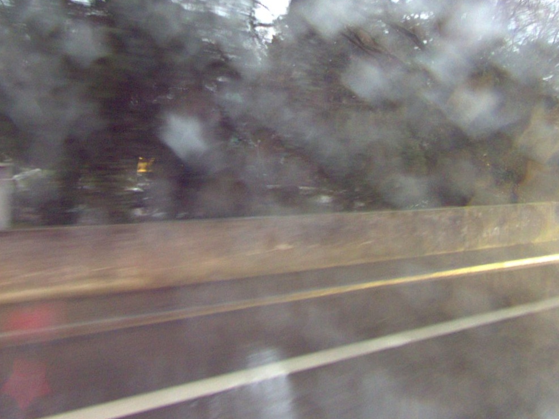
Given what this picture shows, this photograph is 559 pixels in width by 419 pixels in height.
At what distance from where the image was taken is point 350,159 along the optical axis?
1087cm

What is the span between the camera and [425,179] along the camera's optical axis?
462 inches

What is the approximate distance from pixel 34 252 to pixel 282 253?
3.57 metres

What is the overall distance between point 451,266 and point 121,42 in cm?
598

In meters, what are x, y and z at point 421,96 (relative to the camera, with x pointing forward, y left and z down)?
(13.51, -3.28, -2.55)

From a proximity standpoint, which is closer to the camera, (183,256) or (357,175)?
(183,256)

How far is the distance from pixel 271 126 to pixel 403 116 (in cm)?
484

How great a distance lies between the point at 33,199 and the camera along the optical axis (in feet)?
33.1

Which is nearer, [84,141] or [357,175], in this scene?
[84,141]

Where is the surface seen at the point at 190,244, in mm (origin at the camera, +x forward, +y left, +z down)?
(7241, 1164, 441)

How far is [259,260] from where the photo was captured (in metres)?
7.97

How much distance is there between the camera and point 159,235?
22.8 ft

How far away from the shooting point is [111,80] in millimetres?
7270

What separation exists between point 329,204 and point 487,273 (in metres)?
3.43

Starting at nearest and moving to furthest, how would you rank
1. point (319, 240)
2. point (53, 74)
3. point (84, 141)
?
point (53, 74), point (84, 141), point (319, 240)

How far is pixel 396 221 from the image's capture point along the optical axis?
982 cm

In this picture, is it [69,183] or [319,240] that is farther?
[319,240]

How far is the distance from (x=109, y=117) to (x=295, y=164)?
4.50m

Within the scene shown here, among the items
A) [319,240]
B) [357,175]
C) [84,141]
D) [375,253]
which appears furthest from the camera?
[357,175]

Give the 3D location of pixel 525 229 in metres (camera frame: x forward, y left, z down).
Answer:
(12.43, -5.03, 0.37)

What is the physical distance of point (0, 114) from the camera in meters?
7.59

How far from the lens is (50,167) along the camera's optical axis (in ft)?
24.1

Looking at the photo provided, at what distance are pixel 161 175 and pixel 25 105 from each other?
213 centimetres
